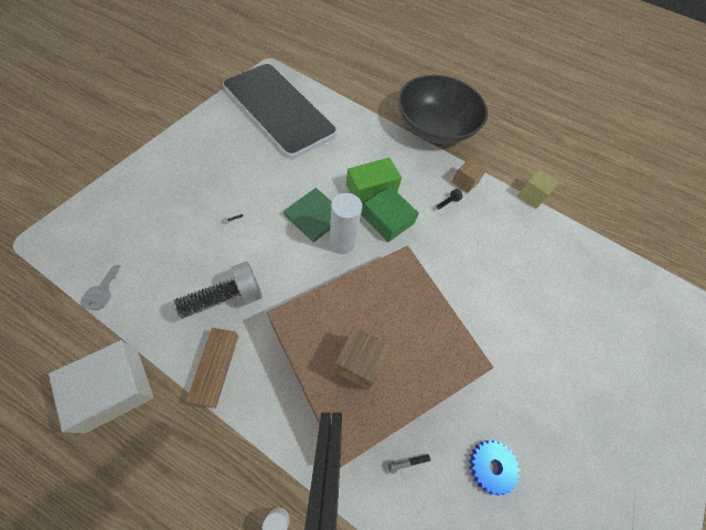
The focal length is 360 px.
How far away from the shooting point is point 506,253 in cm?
39.6

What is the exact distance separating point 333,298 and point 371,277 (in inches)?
1.57

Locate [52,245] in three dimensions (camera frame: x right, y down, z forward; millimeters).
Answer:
(-297, -19, 353)

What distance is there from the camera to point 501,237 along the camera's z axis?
0.41m

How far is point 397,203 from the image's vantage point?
385mm

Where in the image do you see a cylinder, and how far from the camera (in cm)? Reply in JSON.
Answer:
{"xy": [344, 222], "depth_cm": 32.4}

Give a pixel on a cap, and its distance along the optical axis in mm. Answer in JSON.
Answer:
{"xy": [276, 520], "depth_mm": 250}

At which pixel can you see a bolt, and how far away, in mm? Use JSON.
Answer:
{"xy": [407, 463], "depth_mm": 287}

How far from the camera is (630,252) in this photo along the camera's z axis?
16.21 inches

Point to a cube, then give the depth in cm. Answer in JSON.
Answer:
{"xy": [361, 358], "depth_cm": 26.0}

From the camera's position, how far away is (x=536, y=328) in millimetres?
359

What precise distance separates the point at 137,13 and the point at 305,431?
628mm

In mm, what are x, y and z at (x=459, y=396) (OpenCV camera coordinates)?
(96, 119, 322)

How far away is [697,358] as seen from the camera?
0.36m

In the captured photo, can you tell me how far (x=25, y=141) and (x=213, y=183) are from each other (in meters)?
0.22

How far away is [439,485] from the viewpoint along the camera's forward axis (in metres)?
0.29

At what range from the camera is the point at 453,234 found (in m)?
0.40

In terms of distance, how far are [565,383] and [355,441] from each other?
211mm

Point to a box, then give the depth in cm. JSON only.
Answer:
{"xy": [393, 317], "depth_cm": 31.0}

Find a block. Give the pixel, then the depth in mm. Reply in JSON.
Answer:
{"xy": [213, 368], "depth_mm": 301}

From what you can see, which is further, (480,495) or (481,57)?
(481,57)

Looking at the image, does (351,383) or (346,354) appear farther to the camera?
(351,383)

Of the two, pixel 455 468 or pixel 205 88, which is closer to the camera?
pixel 455 468
